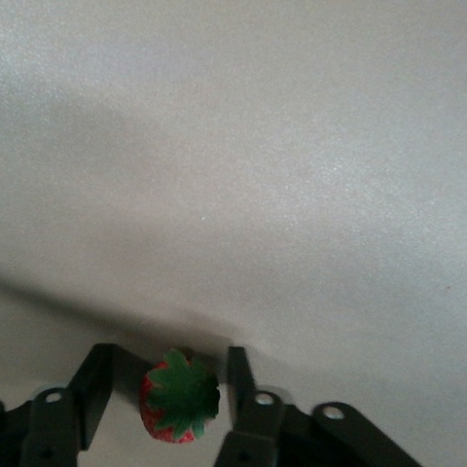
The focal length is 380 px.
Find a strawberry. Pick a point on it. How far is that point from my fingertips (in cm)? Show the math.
Where the fingertips would meet: at (170, 380), depth: about 16.4 cm
Strawberry: at (178, 398), depth: about 13.6 cm
Forward = object depth - fingertip depth = 13.6 - 16.4 = -2.8 cm
Right of the fingertips: about 0.5 cm
Down from the fingertips: about -0.4 cm
Distance = sqrt(forward^2 + right^2 + down^2) = sqrt((-2.8)^2 + 0.5^2 + (-0.4)^2) = 2.9 cm
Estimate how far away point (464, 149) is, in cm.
14.7
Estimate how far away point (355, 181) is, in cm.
14.6
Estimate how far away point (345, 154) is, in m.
0.143
